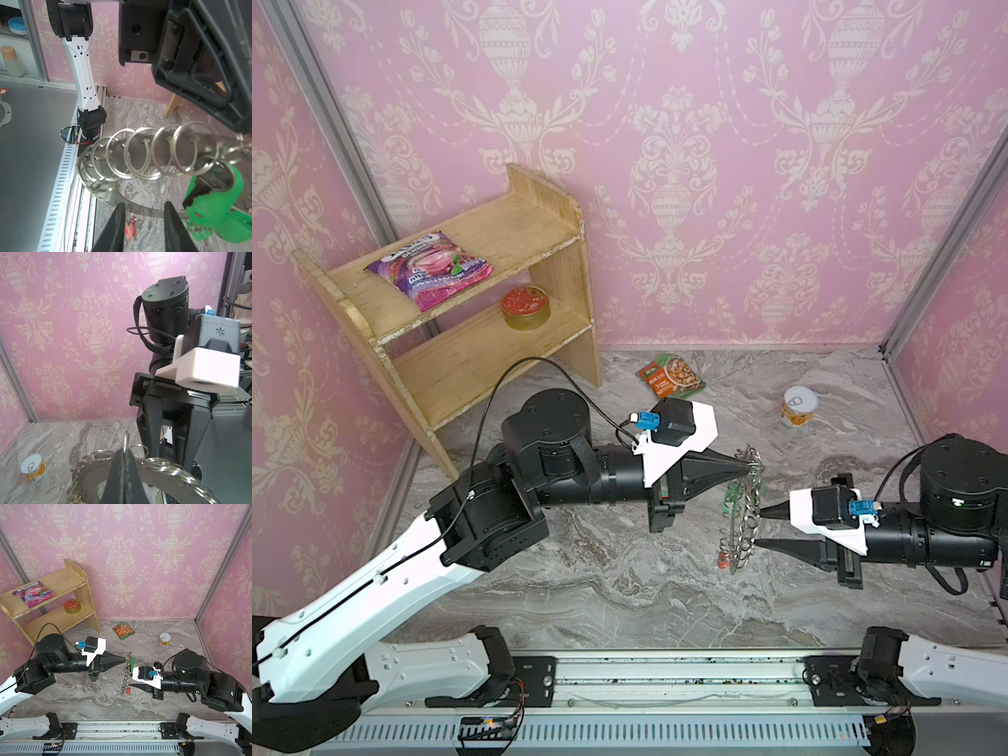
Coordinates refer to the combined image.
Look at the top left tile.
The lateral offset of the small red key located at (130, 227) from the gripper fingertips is 0.035 meters left.
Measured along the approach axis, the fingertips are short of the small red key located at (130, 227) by 0.194 meters.
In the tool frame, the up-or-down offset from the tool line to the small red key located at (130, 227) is 0.347 meters down.
